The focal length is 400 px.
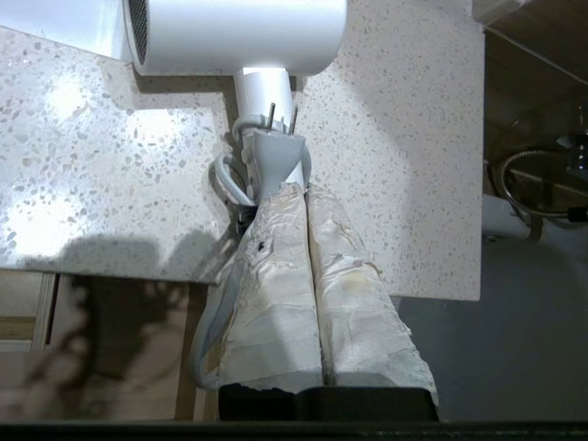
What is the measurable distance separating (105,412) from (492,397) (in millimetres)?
945

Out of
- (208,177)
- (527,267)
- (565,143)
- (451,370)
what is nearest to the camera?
(208,177)

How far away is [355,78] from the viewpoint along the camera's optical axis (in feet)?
1.082

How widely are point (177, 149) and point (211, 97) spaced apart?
4.4 cm

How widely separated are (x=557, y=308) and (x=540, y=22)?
30.94 inches

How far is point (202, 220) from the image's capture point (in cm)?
25.3

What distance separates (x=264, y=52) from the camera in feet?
0.754

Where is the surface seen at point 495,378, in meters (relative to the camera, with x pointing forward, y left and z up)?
(1.062, -0.523, -0.414)

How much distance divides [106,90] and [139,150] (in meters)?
0.039

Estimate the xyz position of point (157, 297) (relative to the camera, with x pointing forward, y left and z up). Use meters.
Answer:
(0.783, 0.276, -0.156)

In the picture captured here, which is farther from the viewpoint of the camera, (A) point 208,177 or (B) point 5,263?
(A) point 208,177

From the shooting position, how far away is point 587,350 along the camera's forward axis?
926mm

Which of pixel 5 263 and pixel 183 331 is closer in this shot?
pixel 5 263

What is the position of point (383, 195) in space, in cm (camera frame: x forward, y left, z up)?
(33.3, -7.3, 2.1)

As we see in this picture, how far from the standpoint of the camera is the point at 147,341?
76.7 centimetres

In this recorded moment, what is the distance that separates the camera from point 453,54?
0.391 metres

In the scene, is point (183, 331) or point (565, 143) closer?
point (565, 143)

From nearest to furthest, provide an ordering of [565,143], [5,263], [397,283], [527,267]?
1. [5,263]
2. [397,283]
3. [565,143]
4. [527,267]

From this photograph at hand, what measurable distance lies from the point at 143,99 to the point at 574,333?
3.532ft

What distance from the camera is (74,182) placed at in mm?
214

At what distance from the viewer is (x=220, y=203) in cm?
26.0

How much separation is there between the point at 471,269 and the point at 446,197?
2.80 inches

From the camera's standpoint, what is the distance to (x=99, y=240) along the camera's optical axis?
220mm
